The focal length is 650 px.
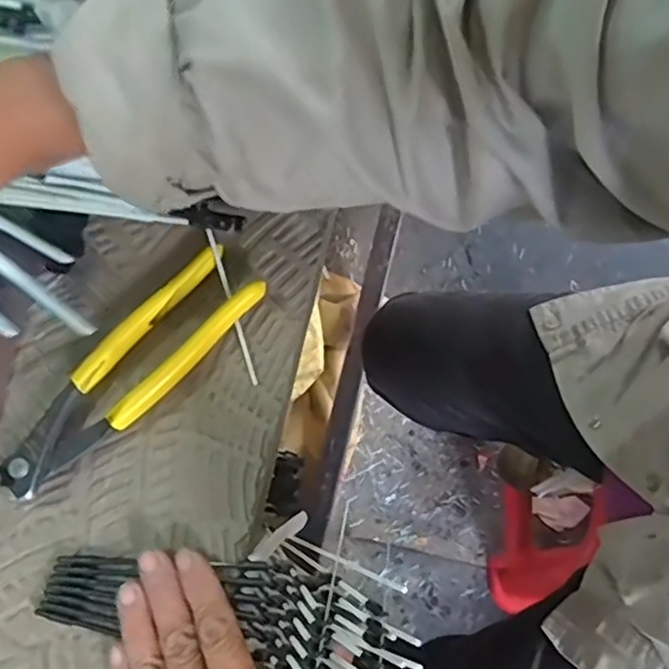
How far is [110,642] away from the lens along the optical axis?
0.324 m

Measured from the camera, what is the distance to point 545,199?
0.913ft

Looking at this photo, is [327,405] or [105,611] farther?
[327,405]

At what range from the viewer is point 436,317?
2.027 ft

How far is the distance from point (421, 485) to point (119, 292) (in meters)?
0.830

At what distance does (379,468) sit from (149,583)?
2.732ft

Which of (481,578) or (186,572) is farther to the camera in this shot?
(481,578)

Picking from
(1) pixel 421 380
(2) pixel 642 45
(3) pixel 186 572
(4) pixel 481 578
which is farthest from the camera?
(4) pixel 481 578

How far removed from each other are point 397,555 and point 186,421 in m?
0.819

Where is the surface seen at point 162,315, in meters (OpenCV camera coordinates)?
(-0.093, -0.010, 0.364)

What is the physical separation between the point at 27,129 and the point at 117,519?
19.3 centimetres

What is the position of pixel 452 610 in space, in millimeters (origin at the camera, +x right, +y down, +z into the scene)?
(197, 460, 1050)

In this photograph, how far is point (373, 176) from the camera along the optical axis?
283mm

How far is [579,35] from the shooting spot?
0.741ft

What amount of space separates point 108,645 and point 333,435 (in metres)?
0.690

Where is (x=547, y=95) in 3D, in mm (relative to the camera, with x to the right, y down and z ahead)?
(82, -91, 252)

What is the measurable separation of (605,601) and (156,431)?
0.380 metres

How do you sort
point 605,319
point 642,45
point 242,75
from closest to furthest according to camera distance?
point 642,45
point 242,75
point 605,319

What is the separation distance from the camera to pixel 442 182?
1.006 feet

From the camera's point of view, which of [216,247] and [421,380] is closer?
[216,247]

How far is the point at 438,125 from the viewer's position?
281mm

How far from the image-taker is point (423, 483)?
1113 mm

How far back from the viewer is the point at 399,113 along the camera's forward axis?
267mm
